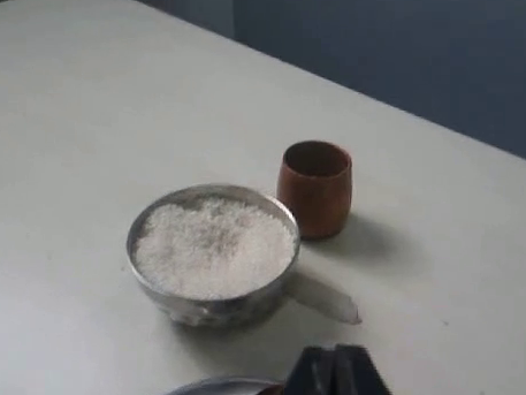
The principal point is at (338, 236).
Along the camera axes (x right, y down, z forward), how far is the cup from the camera in each direction? Give signed values in cm.
Answer:
(-2.4, -2.9, 52.6)
